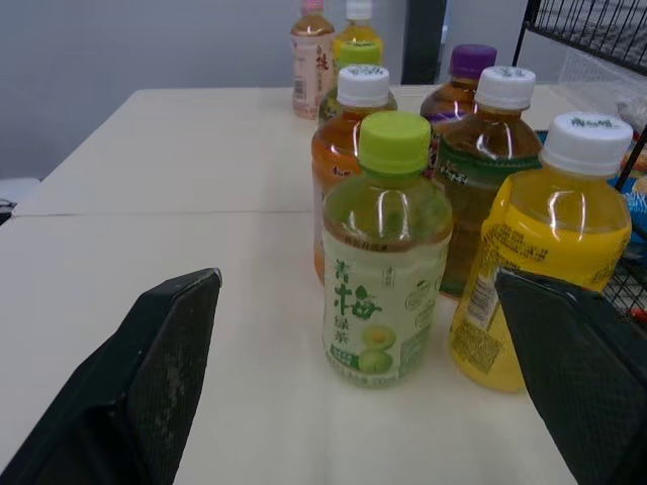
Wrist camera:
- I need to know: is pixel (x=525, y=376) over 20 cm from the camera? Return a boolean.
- false
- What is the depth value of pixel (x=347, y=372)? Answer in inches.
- 9.2 in
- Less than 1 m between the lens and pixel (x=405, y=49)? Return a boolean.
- true
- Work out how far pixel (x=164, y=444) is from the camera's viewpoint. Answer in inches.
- 2.6 in
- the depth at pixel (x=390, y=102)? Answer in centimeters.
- 24.2 cm
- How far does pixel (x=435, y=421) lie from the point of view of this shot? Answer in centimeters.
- 21.9 cm
